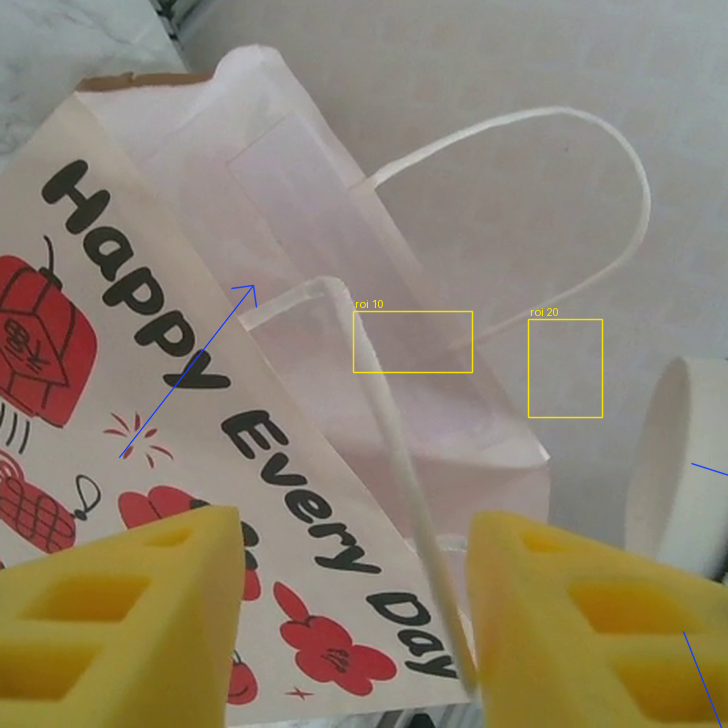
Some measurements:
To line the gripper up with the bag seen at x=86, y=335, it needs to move 0.076m to the left.
